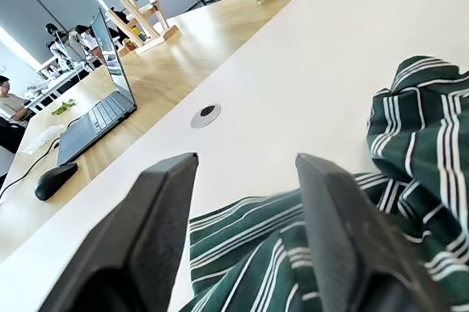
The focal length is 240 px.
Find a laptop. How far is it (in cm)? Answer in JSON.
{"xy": [109, 111], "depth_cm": 67.2}
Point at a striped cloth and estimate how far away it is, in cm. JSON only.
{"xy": [237, 257], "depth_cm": 19.3}
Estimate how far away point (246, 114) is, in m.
0.335
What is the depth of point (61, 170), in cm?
51.5
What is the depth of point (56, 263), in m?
0.313
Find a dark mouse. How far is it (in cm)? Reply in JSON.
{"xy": [53, 179], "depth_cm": 50.2}
